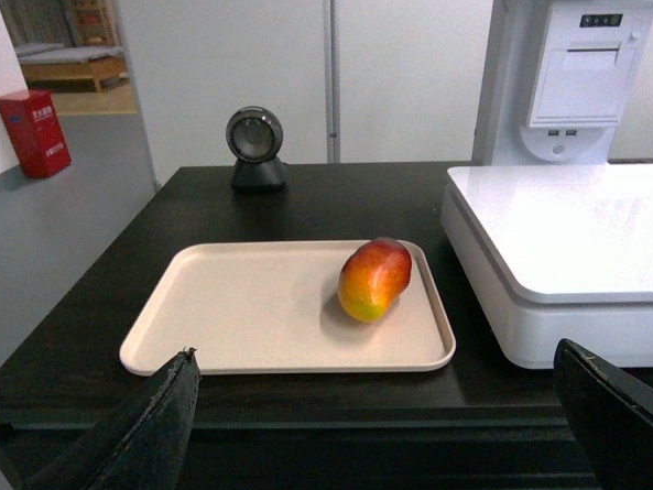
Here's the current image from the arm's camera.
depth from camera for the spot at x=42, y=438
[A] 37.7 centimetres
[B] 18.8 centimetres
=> A
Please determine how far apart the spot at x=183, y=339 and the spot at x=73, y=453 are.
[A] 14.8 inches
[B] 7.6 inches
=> A
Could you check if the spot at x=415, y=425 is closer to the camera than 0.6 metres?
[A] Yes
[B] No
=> A
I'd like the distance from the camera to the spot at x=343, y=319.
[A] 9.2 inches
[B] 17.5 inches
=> B
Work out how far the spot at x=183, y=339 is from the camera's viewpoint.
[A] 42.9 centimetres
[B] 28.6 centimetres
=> A
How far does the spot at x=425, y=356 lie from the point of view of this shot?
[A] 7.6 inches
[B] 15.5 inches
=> B
